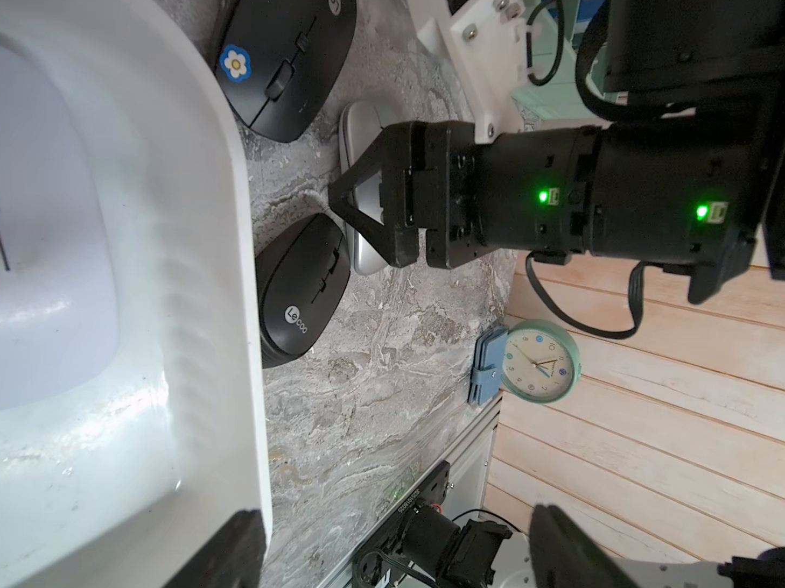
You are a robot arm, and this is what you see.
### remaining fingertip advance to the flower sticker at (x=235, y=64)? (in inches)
4.7 inches

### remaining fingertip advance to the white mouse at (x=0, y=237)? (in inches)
1.8 inches

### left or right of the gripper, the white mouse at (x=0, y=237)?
left

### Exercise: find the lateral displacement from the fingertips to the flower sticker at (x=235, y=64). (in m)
left: 0.068 metres

